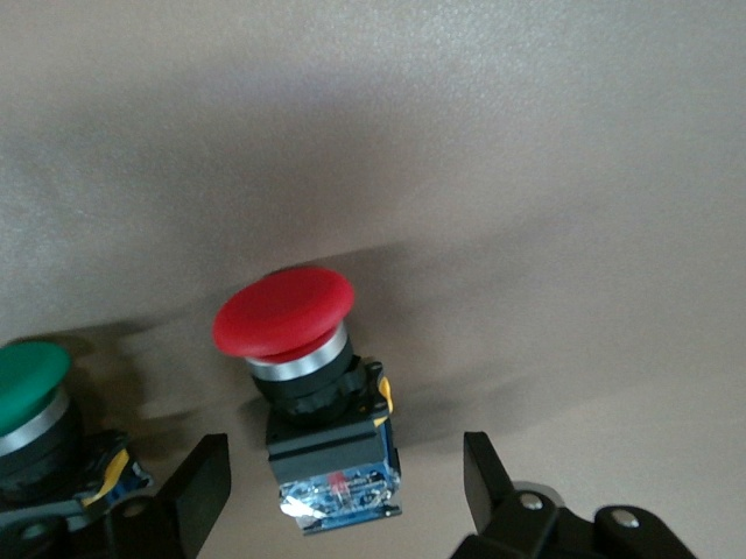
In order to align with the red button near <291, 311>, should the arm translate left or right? left
